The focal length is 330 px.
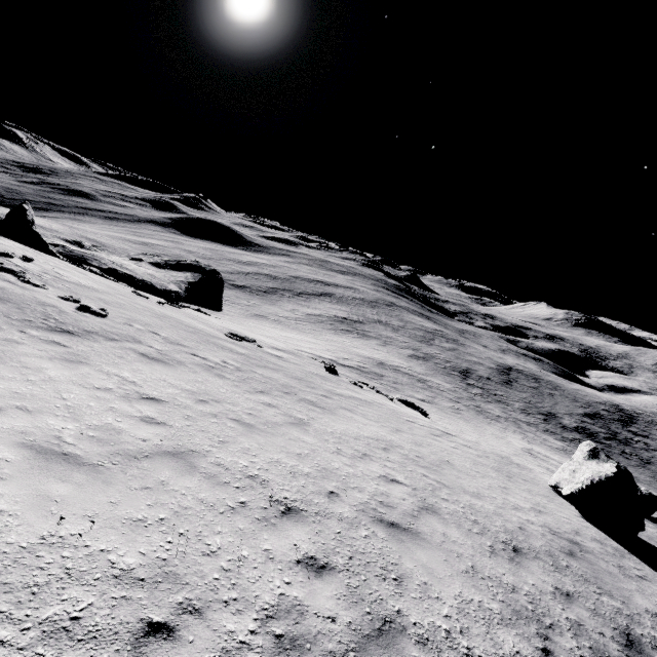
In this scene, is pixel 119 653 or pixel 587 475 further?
pixel 587 475

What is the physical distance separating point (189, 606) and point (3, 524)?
2.04m

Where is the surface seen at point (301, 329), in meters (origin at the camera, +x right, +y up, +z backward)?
(-3.85, -0.07, -46.47)

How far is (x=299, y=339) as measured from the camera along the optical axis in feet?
115

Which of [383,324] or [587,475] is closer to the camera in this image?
[587,475]

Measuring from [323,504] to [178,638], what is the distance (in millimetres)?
3557

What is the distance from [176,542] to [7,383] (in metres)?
4.36

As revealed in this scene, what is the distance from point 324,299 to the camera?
77.1 metres

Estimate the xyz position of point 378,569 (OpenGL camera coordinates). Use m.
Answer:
(0.81, -3.91, -5.34)

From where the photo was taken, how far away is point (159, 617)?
3.20 m

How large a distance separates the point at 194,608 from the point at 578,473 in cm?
1470

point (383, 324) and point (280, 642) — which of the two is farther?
point (383, 324)

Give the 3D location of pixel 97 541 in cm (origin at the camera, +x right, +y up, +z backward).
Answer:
(-256, -235, -363)

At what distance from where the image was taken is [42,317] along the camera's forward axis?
374 inches

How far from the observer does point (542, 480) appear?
14.9 metres

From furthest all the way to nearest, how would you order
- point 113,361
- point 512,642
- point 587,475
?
point 587,475 > point 113,361 > point 512,642

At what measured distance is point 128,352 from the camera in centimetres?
981

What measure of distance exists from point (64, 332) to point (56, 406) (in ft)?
15.2

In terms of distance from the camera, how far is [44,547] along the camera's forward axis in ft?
10.7

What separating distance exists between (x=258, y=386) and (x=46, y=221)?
265 feet

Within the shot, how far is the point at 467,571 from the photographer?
6320 millimetres

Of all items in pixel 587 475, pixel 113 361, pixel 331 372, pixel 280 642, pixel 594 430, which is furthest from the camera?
pixel 594 430

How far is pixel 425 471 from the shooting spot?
1014cm
